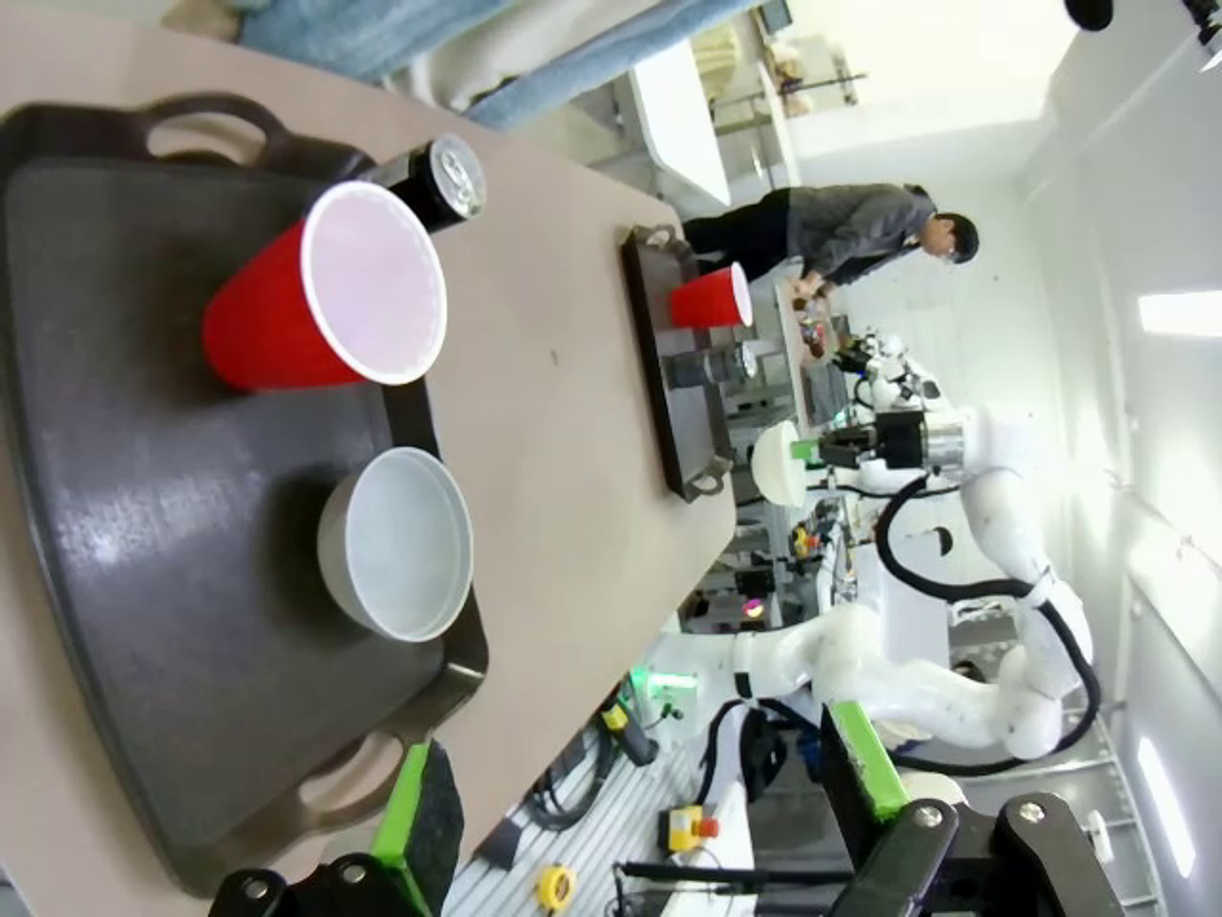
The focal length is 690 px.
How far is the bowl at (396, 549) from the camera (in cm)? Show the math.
True span ≈ 11.1 cm
Edge pixels: (395, 449), (395, 639)
Apparent span = 639 - 449 = 190 px
Depth = focal length × true span / apparent span = 690 × 11.1 / 190 = 40.3 cm
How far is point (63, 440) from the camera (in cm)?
25.7
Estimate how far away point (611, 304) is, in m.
0.863
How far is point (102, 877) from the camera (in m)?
0.234
